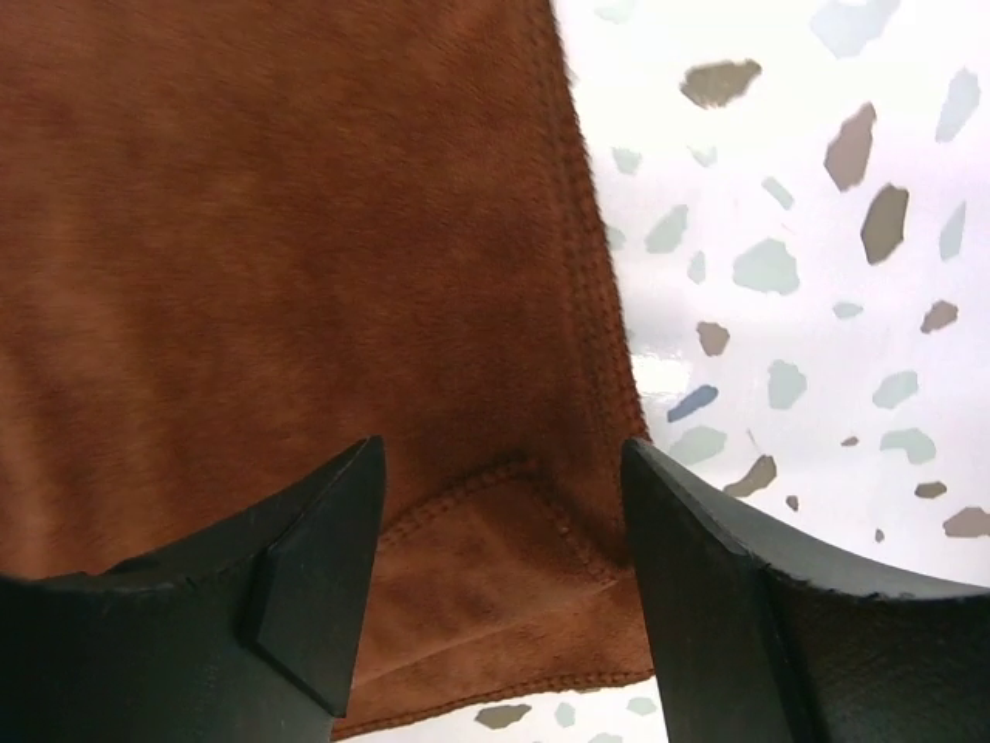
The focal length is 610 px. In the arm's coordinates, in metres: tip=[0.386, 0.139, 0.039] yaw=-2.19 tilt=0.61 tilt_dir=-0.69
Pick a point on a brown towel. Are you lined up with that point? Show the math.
Brown towel: pixel (300, 228)
Going straight down, the gripper lands at: (498, 423)
Error right in the picture ≈ -0.049 m
Error up in the picture ≈ 0.053 m
Picture right, in the arm's axes = (cos(yaw), sin(yaw)) = (cos(-2.19), sin(-2.19)) = (-0.580, -0.814)
Picture up, in the arm's axes = (-sin(yaw), cos(yaw)) = (0.814, -0.580)
Move = error right × picture right + error up × picture up = -0.049 × (-0.580, -0.814) + 0.053 × (0.814, -0.580) = (0.072, 0.009) m
New position = tip + move = (0.386, 0.139) + (0.072, 0.009) = (0.458, 0.148) m
Length of the move = √(0.072² + 0.009²) = 0.073 m
Lined up (within 0.02 m)? 0.073 ≥ 0.02, so no
